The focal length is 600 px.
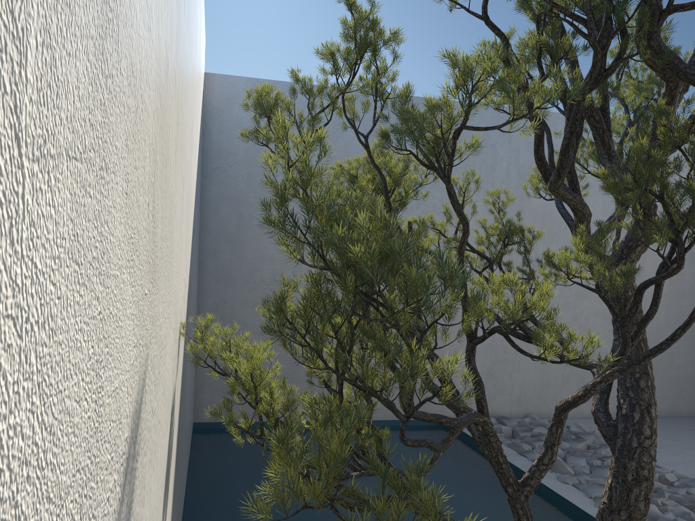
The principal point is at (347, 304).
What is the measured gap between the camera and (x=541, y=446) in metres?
4.50

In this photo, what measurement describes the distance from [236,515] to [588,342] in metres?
2.35

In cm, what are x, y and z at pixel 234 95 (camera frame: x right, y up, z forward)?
(-89, 164, 472)

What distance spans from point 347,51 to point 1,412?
1.86 meters

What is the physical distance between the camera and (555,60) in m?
1.88

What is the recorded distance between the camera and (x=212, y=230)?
187 inches

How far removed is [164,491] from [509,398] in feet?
14.0

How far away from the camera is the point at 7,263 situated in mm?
315

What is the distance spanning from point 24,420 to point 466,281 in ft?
2.89

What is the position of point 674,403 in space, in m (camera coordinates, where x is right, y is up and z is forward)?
(3.15, -0.96, 5.79)

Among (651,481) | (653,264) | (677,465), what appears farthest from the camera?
(653,264)

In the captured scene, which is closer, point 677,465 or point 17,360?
point 17,360

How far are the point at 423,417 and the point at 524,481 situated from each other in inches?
34.1

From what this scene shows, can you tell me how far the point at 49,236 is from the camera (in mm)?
396

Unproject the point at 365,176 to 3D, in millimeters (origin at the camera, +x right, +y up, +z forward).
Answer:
(70, 493, 2324)

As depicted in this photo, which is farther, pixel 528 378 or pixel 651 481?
pixel 528 378

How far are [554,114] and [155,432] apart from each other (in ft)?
16.5

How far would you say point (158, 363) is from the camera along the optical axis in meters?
1.28

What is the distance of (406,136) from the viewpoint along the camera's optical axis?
149cm

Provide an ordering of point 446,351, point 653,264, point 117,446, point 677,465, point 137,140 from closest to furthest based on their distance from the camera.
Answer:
point 117,446 → point 137,140 → point 677,465 → point 446,351 → point 653,264

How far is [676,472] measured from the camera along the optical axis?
156 inches

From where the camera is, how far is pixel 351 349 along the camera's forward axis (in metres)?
1.11

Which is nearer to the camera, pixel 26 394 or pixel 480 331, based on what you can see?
pixel 26 394
